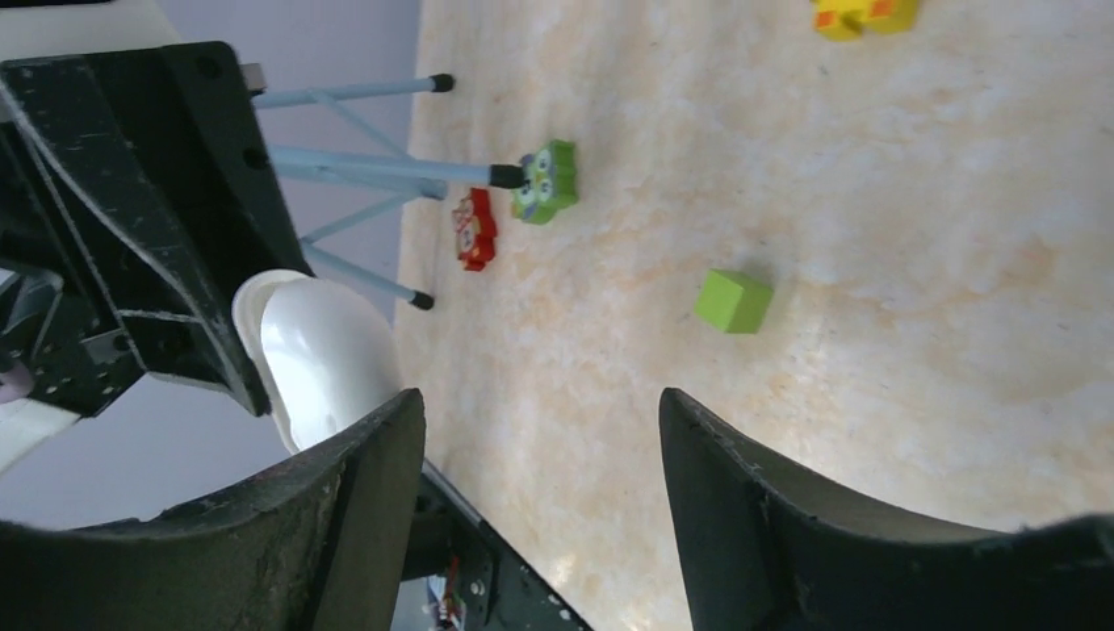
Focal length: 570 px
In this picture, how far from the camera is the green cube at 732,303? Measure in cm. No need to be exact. 28 centimetres
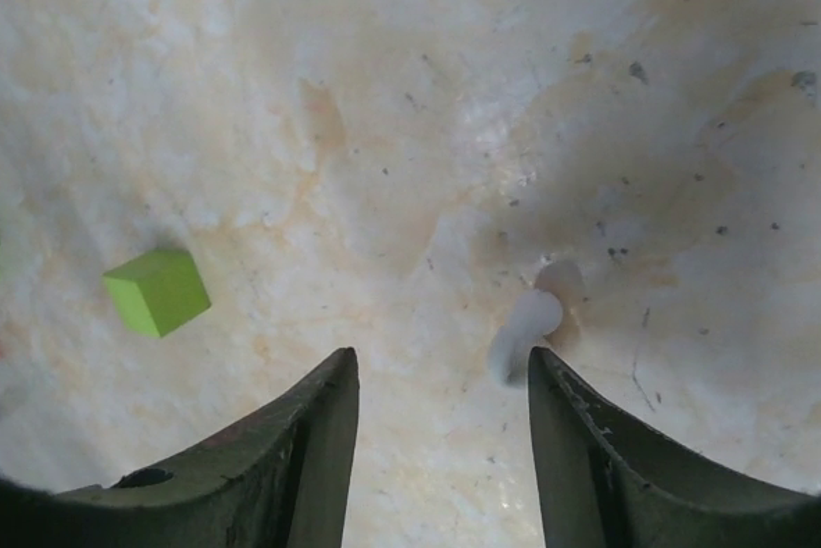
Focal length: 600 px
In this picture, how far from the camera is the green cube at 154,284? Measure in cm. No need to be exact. 23 centimetres
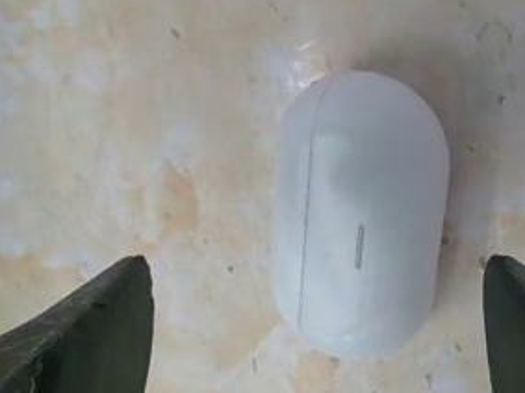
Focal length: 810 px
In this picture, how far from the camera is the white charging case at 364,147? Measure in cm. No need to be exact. 17 centimetres
